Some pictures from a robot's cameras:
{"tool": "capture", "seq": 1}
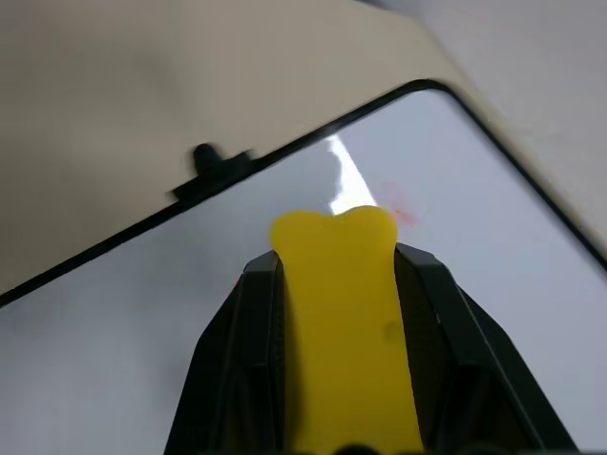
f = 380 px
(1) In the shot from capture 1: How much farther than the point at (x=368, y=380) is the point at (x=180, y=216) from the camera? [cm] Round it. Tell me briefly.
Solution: Close to 5 cm.
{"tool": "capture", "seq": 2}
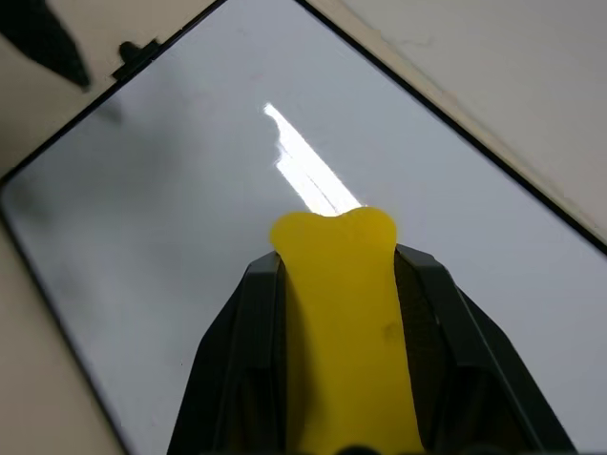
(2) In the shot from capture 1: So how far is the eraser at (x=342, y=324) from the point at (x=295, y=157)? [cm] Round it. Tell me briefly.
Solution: Best guess: 7 cm.
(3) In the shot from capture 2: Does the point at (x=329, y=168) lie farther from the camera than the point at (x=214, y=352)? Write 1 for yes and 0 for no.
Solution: 1
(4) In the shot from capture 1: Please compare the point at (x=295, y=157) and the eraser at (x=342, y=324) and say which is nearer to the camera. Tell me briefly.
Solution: The eraser at (x=342, y=324) is closer to the camera.
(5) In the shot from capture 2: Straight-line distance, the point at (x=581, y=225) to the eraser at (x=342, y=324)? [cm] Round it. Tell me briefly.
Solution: roughly 13 cm
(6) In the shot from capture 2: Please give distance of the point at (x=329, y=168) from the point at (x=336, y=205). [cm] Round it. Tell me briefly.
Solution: approx 2 cm
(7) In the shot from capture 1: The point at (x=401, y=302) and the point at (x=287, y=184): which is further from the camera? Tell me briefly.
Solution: The point at (x=287, y=184) is more distant.
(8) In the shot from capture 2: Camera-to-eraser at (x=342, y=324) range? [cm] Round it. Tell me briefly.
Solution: About 9 cm from the camera.
